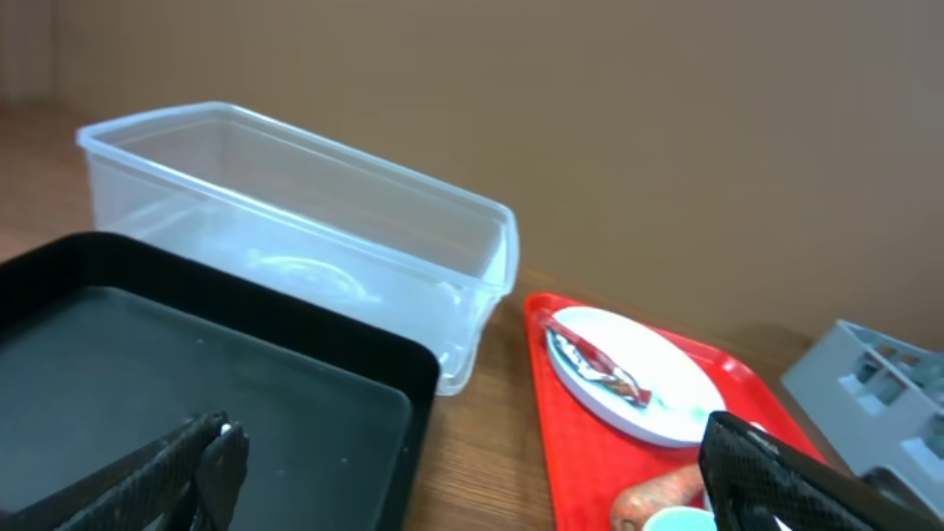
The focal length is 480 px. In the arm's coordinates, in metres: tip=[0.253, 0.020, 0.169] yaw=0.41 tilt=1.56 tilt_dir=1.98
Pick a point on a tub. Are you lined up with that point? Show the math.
Tub: at (295, 221)
Spot straight below the gripper: below the picture
Error right in the picture ≈ -0.094 m
Error up in the picture ≈ 0.220 m
Picture right, in the arm's axes = (cos(yaw), sin(yaw)) = (cos(0.41), sin(0.41)) = (0.917, 0.399)
Picture up, in the arm's axes = (-sin(yaw), cos(yaw)) = (-0.399, 0.917)
Move = error right * picture right + error up * picture up = -0.094 * (0.917, 0.399) + 0.220 * (-0.399, 0.917) = (-0.174, 0.164) m
New position = tip + move = (0.253, 0.020) + (-0.174, 0.164) = (0.079, 0.184) m
Length of the move = sqrt((-0.174)^2 + 0.164^2) = 0.239 m
Lined up (within 0.02 m)? 0.239 >= 0.02, so no
